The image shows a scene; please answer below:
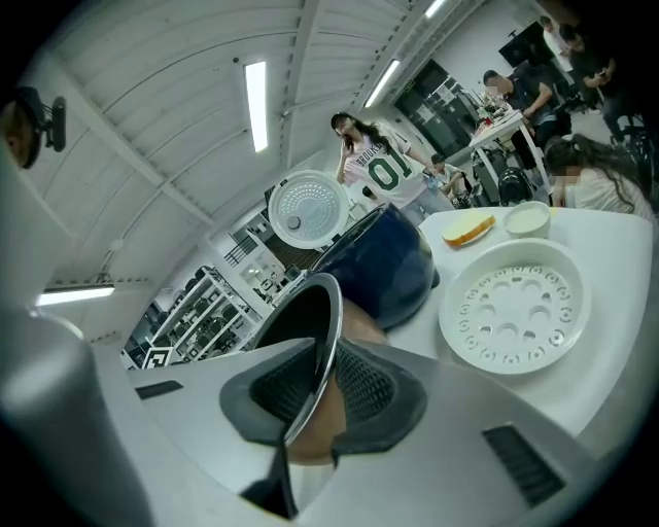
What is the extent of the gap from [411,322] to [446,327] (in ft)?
0.355

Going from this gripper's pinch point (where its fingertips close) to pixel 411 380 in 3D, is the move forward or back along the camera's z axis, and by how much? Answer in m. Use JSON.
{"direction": "back", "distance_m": 0.052}

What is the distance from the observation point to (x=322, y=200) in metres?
0.508

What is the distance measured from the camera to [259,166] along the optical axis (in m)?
2.697

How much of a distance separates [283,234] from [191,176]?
2352mm

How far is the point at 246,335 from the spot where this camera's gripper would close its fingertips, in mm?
2836

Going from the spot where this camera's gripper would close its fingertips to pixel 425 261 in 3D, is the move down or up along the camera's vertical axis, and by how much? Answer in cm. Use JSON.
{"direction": "up", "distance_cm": 5.0}

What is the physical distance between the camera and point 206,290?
2.427 metres

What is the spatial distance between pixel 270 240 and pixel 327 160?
314.5 cm

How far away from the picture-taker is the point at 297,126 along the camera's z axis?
2321 mm

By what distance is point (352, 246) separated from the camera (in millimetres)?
249

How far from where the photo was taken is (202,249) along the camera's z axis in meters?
2.639

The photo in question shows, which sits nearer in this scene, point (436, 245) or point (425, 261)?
point (425, 261)

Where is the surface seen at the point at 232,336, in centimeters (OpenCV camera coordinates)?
(-205.7, 164.9, 289.2)

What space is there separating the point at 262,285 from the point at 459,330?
5277 millimetres

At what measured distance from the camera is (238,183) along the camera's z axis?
264.9 centimetres

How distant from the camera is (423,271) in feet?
0.873

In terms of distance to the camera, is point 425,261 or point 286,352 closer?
point 286,352

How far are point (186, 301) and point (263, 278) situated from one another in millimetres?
2750

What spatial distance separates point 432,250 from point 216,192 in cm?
325.2

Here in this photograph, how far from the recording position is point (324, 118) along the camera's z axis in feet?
8.601

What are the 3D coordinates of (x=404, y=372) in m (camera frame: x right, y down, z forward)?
(0.036, 0.053, 0.060)

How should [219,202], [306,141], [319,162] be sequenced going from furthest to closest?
[319,162] > [306,141] > [219,202]

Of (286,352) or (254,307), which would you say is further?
(254,307)

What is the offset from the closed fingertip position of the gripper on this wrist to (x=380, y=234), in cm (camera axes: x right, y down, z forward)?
(9.6, -9.7, 14.3)

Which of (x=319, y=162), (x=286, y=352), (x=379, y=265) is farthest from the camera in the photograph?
(x=319, y=162)

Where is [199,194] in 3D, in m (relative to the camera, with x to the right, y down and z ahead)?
(-2.082, -1.087, 2.009)
